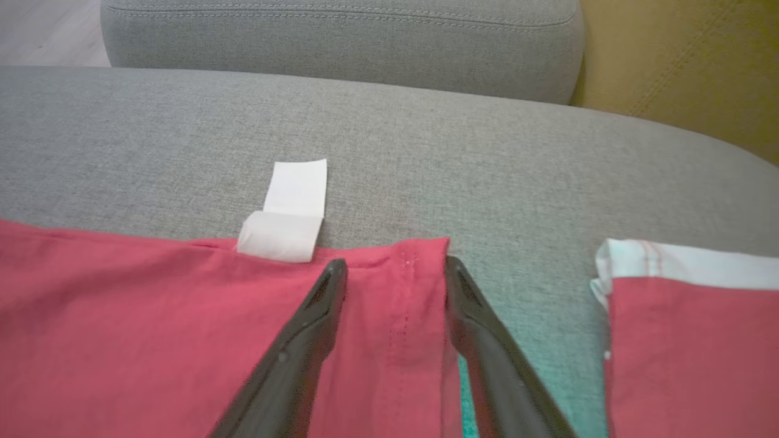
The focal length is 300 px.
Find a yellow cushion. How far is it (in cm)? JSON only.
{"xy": [687, 61], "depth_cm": 24.2}
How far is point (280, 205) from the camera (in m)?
0.13
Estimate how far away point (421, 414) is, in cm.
8.9
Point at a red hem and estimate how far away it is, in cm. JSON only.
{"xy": [401, 304], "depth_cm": 10.4}
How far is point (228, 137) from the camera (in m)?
0.15
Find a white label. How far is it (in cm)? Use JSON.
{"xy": [292, 212], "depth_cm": 12.7}
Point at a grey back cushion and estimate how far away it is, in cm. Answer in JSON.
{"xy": [341, 36], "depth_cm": 29.0}
